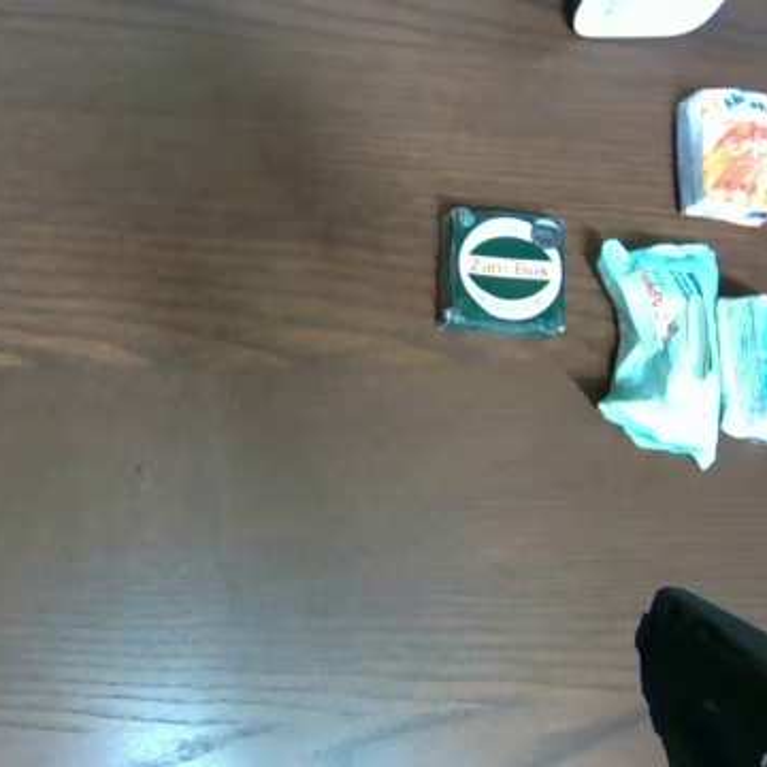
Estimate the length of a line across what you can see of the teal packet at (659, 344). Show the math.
Actual span: about 11.1 cm
Edge pixels: (659, 246), (659, 448)
Span in the image = 448 - 246 = 202 px
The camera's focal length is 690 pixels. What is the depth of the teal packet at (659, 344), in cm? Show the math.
Distance = focal length * actual span / span in the image = 690 * 11.1 / 202 = 37.9 cm
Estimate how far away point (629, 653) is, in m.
0.364
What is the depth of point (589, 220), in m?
0.401
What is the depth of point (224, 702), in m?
0.340
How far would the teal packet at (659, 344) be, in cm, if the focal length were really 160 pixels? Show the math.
Distance = focal length * actual span / span in the image = 160 * 11.1 / 202 = 8.8 cm
